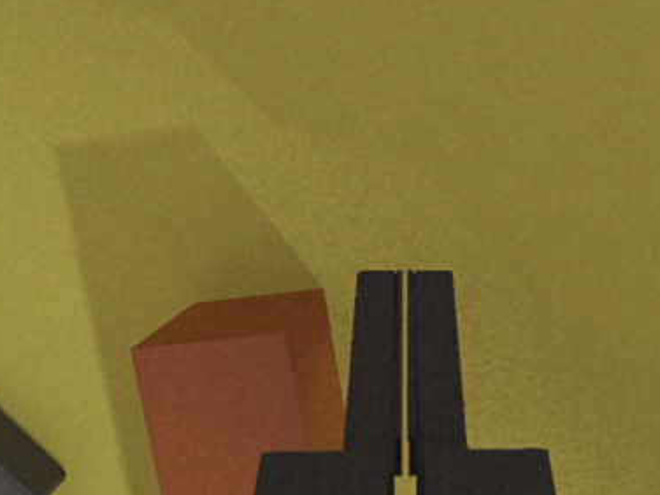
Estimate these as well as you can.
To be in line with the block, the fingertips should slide 1.4 in left.
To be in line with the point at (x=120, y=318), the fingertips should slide 2.9 in left.
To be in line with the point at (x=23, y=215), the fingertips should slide 3.8 in left.
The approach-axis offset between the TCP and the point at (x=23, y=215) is 1.6 in.
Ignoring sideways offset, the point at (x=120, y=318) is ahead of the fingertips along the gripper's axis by 1.0 in.
